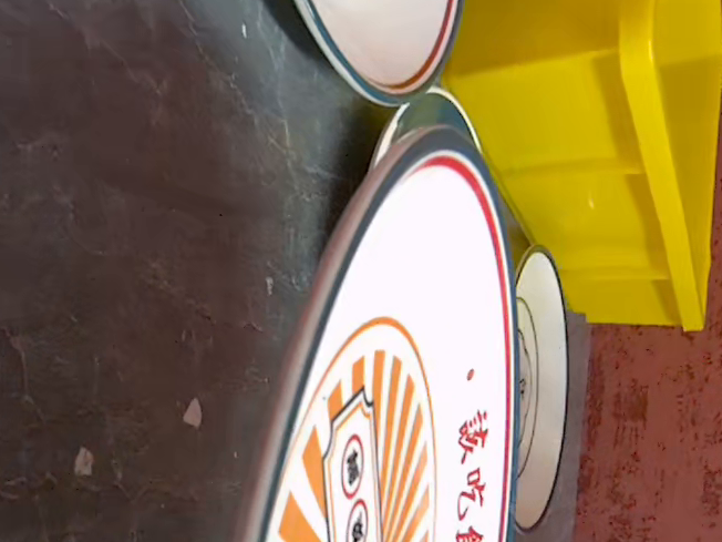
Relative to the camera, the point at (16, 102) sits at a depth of 17 cm.
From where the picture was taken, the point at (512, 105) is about 44 cm away.
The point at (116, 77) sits 20 cm from the camera.
